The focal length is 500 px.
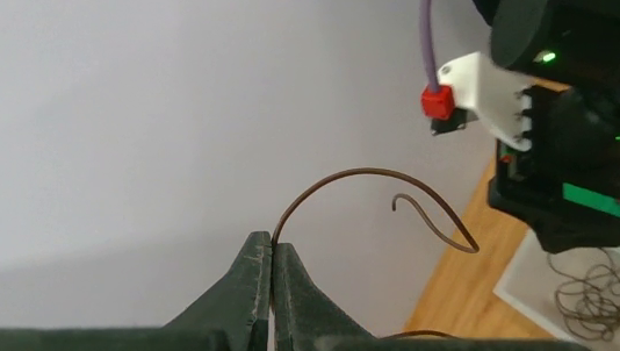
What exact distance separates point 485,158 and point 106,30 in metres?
0.61

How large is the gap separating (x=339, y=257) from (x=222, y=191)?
219 millimetres

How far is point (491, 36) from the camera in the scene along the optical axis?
307mm

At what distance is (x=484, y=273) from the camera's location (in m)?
0.76

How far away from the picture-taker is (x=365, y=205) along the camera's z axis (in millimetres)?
782

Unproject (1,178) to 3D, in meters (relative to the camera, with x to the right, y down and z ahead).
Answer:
(-0.376, 0.004, 0.584)

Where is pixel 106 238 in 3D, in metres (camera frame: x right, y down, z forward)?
(-0.272, 0.084, 0.648)

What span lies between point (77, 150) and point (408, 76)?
478 mm

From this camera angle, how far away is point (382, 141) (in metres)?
0.77

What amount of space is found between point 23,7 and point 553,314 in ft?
2.33

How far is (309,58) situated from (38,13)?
0.34m

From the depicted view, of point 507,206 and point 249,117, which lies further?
point 249,117

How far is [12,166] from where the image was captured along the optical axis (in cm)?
58.6

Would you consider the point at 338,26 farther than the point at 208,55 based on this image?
Yes

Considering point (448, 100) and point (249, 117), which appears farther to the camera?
point (249, 117)

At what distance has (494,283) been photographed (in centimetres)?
74.1

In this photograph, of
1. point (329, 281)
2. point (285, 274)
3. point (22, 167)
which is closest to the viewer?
point (285, 274)

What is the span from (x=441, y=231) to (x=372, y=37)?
0.34 metres

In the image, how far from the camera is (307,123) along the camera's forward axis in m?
0.72

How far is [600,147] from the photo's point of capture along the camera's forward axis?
0.33m

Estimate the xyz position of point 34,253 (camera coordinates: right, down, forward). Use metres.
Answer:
(-0.355, 0.101, 0.617)

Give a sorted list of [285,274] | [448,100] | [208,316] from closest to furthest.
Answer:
[208,316] → [285,274] → [448,100]

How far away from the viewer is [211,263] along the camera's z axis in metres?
0.71
